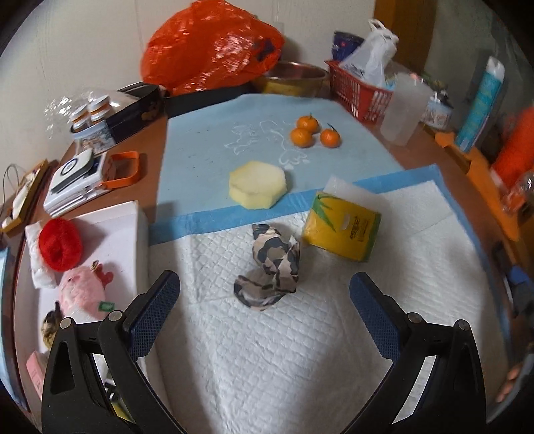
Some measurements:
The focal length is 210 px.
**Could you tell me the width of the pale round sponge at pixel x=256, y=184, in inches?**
Approx. 2.6 in.

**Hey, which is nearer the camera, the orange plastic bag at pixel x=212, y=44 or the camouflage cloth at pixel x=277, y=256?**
The camouflage cloth.

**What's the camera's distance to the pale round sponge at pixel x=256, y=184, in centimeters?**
Approx. 23.1 cm.

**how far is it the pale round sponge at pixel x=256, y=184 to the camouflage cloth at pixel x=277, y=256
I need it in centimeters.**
Approx. 9.5 cm.

